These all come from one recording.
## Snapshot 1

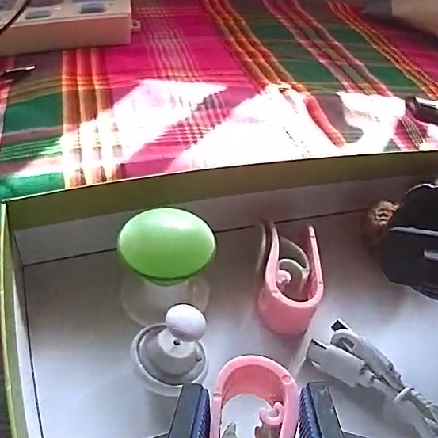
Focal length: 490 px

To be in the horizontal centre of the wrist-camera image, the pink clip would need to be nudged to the left.
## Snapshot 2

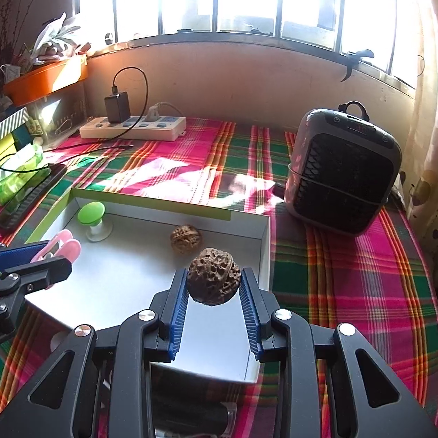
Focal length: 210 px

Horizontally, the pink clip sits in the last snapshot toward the left.
